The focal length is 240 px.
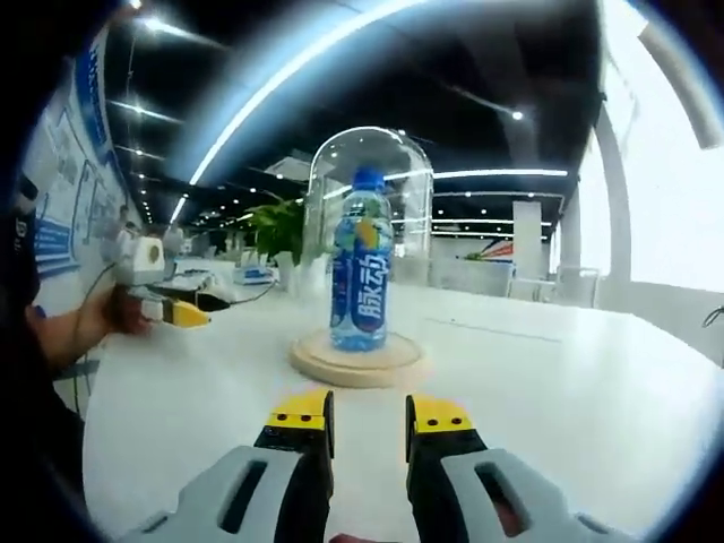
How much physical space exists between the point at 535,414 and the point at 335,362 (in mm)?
197

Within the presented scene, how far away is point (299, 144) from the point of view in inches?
126.01

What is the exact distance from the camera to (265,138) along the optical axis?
296.5 cm

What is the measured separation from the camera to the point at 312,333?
0.313 m

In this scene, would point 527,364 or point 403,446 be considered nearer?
point 403,446

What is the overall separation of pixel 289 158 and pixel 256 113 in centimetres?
114.2

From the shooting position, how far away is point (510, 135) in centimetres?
242.1

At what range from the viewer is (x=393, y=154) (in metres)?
0.248

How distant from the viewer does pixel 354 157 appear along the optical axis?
0.251 meters

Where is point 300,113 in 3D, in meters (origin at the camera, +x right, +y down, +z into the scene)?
(-0.939, -2.185, 2.518)

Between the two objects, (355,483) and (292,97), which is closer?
(355,483)

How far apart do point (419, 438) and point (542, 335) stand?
444mm

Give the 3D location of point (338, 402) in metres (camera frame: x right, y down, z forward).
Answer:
(-0.027, 0.102, 0.180)

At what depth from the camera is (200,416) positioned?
0.389 ft

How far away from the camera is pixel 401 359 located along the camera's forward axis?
0.826ft

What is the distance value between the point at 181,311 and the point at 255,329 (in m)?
0.148

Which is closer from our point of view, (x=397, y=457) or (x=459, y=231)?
(x=397, y=457)

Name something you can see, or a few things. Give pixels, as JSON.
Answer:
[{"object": "glass cover", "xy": [370, 181]}]
